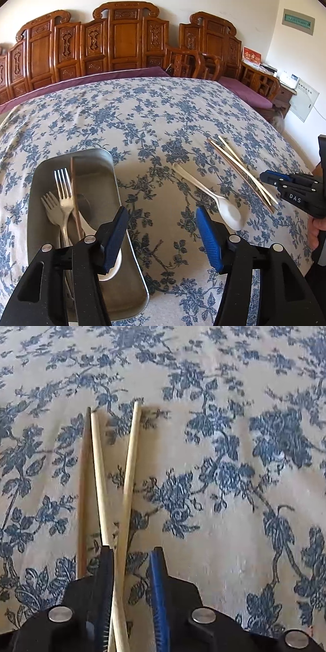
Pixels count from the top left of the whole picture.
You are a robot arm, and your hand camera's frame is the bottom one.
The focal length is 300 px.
| line length the surface at (102, 524) to the surface at (4, 627) | 77 millimeters |
| camera range to the surface at (299, 382) | 257 millimeters |
| dist the surface at (237, 435) to the surface at (299, 382) | 113 millimeters |
| the surface at (102, 524) z-depth | 161 millimeters |
| closest between the surface at (54, 637) and the surface at (205, 436) | The surface at (54, 637) |
| the surface at (91, 365) range from camera | 275 millimeters |
| Euclidean the surface at (205, 436)–the surface at (54, 637) | 170 millimeters |
